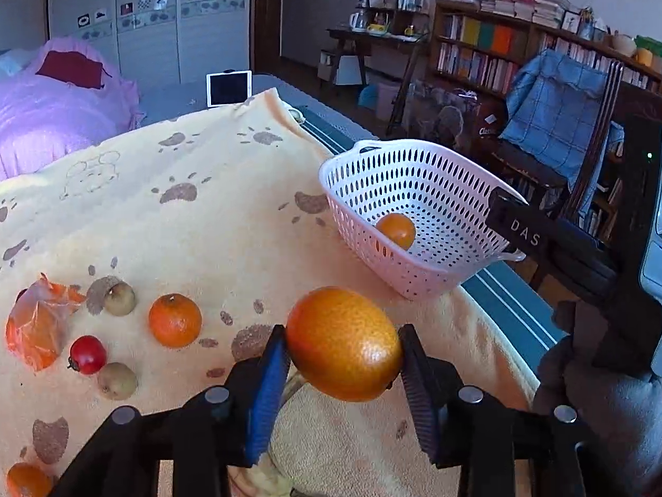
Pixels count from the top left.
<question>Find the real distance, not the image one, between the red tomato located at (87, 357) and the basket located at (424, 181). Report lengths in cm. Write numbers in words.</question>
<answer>Thirty-six centimetres.</answer>
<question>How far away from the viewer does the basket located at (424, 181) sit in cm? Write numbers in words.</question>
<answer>Thirty-five centimetres.</answer>
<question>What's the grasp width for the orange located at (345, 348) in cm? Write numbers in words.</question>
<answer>Four centimetres.</answer>
